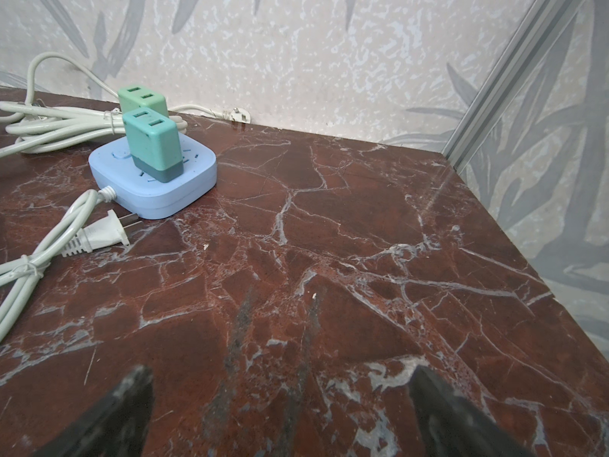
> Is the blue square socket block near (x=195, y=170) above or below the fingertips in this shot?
Above
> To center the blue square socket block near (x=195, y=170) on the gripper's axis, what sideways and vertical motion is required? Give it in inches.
left by 3.0 / up by 0.9
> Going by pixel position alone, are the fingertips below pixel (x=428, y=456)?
Nope
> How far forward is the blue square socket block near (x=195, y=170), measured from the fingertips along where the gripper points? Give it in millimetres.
185
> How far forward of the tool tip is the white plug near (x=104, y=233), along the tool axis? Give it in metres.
0.120
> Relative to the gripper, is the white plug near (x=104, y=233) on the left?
Yep
